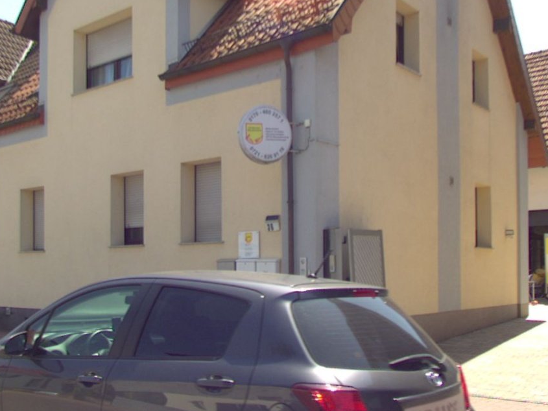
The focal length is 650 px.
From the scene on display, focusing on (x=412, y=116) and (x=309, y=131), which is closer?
(x=309, y=131)

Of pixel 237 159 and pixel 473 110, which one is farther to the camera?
pixel 473 110

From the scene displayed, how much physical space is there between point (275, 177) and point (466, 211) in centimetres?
543

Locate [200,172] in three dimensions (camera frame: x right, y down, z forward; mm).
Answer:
(-1253, -554, 11021)

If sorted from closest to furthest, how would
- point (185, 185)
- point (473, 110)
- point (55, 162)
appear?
point (185, 185) < point (55, 162) < point (473, 110)

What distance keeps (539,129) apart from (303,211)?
9451mm

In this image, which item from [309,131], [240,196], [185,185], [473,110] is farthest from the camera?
[473,110]

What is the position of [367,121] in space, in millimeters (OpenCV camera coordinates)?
(1446, -1266, 10486)

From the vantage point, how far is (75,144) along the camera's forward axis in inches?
495

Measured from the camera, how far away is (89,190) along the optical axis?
1223cm

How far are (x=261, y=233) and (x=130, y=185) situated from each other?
11.7ft

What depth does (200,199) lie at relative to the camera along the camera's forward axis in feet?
36.0

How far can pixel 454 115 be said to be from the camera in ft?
43.4

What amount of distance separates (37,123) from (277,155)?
21.6 ft

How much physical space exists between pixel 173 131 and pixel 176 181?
847 millimetres

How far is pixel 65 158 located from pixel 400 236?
6.63 m

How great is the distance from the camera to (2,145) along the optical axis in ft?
46.8

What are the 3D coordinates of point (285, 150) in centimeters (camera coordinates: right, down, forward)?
(15, -74, 918)

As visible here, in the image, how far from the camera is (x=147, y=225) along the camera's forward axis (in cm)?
1116

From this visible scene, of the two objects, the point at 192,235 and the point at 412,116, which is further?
the point at 412,116

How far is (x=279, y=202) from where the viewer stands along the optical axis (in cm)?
956

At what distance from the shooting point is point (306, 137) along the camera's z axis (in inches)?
367

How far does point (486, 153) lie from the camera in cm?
1447
